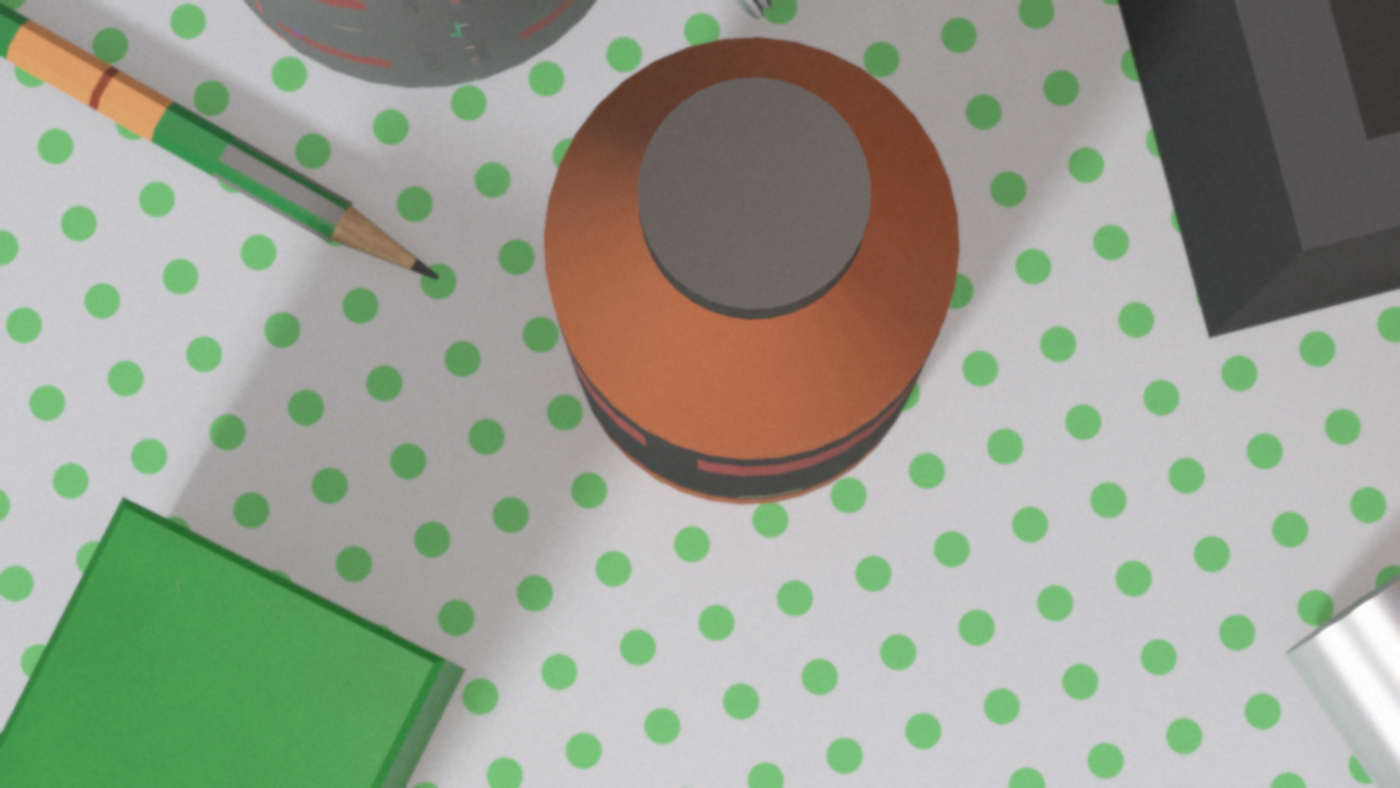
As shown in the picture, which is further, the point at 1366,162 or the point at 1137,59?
the point at 1137,59

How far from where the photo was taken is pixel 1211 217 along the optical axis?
697 mm

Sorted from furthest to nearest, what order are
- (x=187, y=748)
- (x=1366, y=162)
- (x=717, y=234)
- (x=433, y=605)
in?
(x=433, y=605) > (x=187, y=748) > (x=1366, y=162) > (x=717, y=234)

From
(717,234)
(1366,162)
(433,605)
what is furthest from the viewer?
(433,605)

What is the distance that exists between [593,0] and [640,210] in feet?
0.56

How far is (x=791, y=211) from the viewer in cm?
56.8

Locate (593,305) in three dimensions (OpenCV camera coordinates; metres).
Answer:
(-0.015, -0.012, 0.608)

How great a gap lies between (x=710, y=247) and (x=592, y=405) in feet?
0.45

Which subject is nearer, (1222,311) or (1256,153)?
(1256,153)

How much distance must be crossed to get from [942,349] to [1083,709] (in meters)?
0.06

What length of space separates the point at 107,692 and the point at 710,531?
11.1 cm

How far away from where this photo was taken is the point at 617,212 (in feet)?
1.96

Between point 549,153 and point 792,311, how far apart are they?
16.9 centimetres

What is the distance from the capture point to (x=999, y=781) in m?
0.73

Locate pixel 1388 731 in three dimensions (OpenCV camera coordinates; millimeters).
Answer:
(110, 54, 706)

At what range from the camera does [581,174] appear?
2.007ft

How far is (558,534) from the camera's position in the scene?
28.89 inches

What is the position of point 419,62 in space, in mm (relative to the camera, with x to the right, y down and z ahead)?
(-45, -53, 711)

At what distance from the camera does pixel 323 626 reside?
0.68 m

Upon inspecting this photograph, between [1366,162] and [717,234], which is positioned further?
[1366,162]

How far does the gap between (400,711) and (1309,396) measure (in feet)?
0.54

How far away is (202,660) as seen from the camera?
2.219ft

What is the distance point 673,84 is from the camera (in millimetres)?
608
